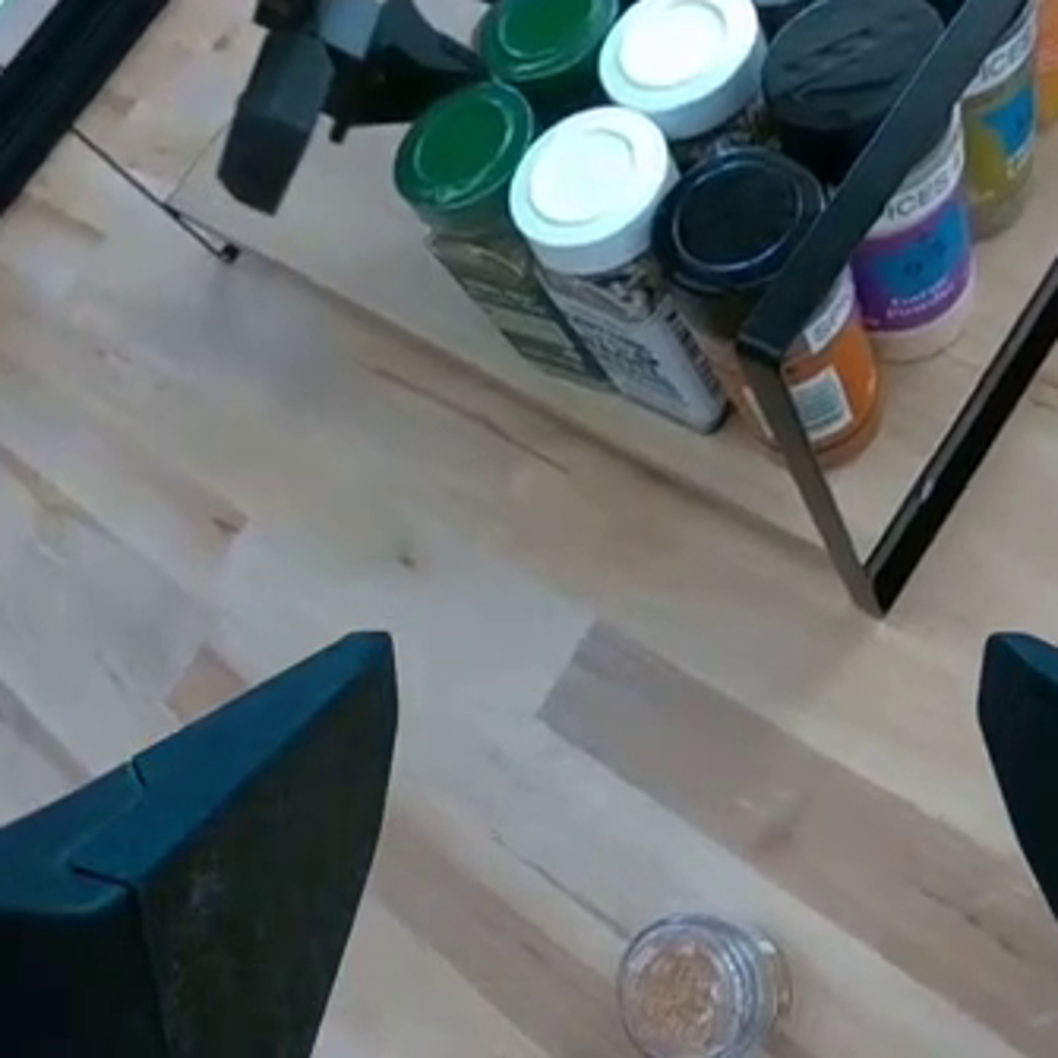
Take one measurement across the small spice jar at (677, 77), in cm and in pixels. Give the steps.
True span ≈ 4.2 cm
Endpoints: (612, 102), (763, 45)
Apparent span = √((763 - 612)² + (102 - 45)²) = 161 px
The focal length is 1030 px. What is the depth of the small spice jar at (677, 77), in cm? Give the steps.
Distance = focal length × true span / apparent span = 1030 × 4.2 / 161 = 26.9 cm
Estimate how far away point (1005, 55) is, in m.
0.272
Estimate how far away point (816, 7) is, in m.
0.256
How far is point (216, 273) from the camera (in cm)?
55.2
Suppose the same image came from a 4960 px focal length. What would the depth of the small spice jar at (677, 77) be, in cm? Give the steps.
Distance = focal length × true span / apparent span = 4960 × 4.2 / 161 = 129.4 cm
